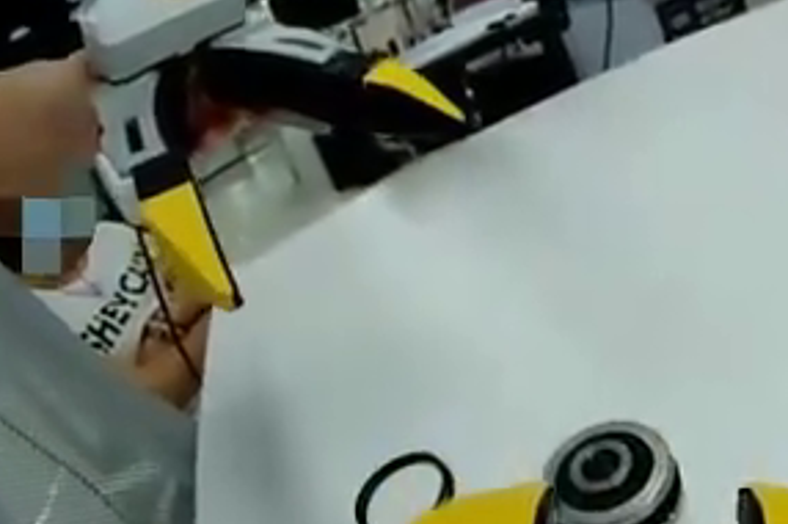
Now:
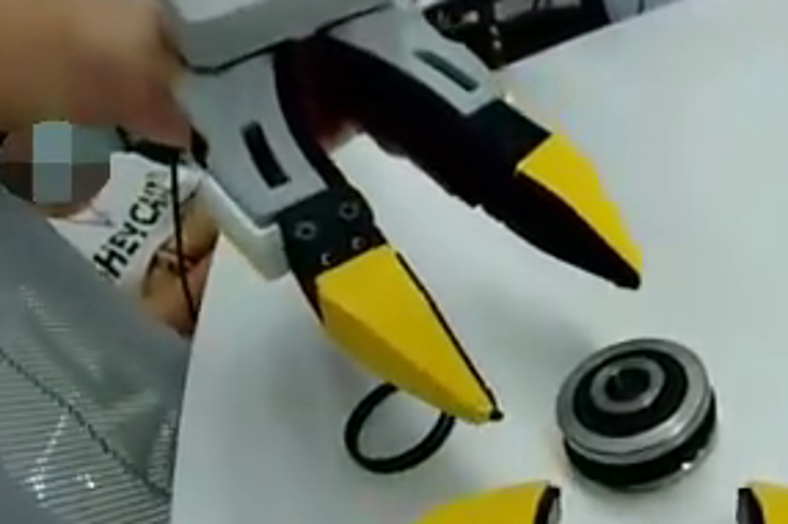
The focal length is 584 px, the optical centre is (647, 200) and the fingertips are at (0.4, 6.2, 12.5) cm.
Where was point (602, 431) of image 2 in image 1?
[581, 507]
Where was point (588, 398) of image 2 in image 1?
[568, 479]
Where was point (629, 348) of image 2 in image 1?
[601, 431]
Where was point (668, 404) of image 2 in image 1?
[637, 480]
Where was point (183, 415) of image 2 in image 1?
[197, 485]
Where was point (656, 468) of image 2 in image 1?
out of view
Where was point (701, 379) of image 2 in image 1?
[665, 456]
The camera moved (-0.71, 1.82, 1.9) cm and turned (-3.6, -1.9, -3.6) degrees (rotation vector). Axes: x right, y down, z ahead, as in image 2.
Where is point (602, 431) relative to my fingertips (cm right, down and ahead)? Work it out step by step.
In image 1: (581, 507)
Lens distortion: too large to triangulate
Depth by eye ≈ 13.9 cm
Right of the camera ≈ -1.1 cm
Down from the camera ≈ 5.8 cm
From the fingertips = (right, down, depth) - fingertips = (-1.1, 5.8, 13.9) - (0.4, 6.2, 12.5) = (-1.5, -0.4, 1.4) cm
Would the fingertips close on that exact spot? maybe
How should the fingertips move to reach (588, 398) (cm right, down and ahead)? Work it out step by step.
In image 1: (568, 479)
Lens distortion: too large to triangulate
Depth by eye ≈ 14.8 cm
Right of the camera ≈ -1.6 cm
Down from the camera ≈ 5.2 cm
From the fingertips = (right, down, depth) - fingertips = (-1.6, 5.2, 14.8) - (0.4, 6.2, 12.5) = (-2.0, -1.0, 2.3) cm
Would the fingertips close on that exact spot? no
